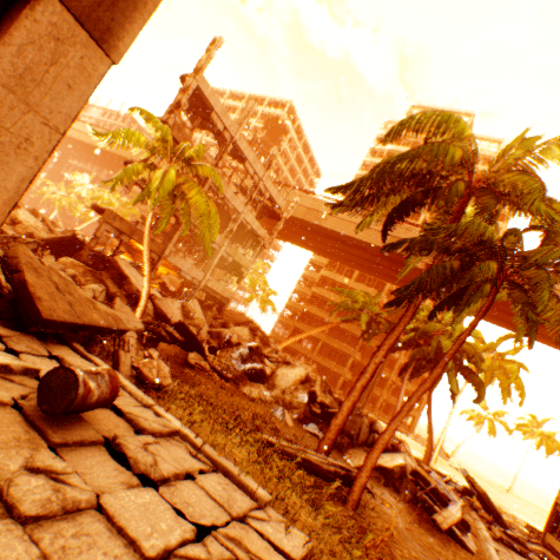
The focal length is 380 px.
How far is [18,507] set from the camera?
2.91 m

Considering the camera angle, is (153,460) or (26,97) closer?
(26,97)

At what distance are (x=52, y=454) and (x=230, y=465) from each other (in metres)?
2.98

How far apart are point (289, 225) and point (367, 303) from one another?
18.3m

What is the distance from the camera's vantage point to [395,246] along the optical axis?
34.5 ft

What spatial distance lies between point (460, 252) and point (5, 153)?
11041 millimetres

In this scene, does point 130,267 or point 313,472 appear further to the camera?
point 130,267

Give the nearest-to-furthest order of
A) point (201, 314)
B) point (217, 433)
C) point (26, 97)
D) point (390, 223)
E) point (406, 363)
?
point (26, 97) < point (217, 433) < point (390, 223) < point (201, 314) < point (406, 363)

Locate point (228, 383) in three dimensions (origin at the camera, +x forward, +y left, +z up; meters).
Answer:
(16.71, 2.31, -4.56)

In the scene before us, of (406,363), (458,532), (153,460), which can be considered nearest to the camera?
(153,460)

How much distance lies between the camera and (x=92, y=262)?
19523 mm

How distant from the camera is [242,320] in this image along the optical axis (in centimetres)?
3523

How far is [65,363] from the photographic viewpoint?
21.2 feet

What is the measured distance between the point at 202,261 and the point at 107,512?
3257 cm

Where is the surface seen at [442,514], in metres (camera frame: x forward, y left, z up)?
(13.25, -5.44, -7.87)

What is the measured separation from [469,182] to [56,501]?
1292 centimetres

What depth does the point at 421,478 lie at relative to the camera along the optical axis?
15.6 m

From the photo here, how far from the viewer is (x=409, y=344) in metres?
31.7

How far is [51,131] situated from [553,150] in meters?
13.3

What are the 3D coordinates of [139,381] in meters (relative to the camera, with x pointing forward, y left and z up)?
(8.24, 3.10, -2.22)

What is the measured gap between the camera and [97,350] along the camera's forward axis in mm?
8740

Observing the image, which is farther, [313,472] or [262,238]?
[262,238]

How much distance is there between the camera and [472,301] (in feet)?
30.7
